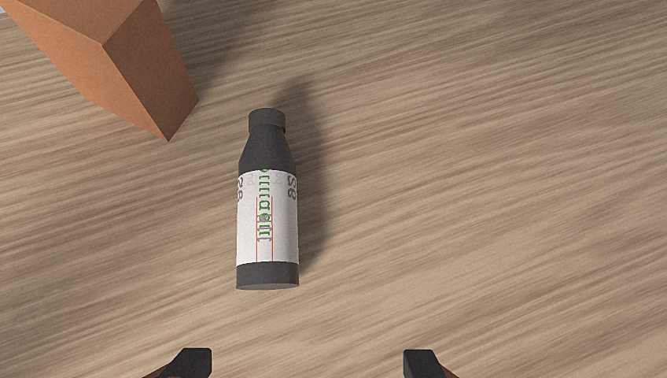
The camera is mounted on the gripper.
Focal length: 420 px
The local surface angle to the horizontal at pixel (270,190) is 11°.
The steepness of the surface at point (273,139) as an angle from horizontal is 27°.
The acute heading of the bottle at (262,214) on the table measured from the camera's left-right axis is 87°.
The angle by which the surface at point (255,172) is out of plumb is 71°.
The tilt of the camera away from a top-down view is 19°.
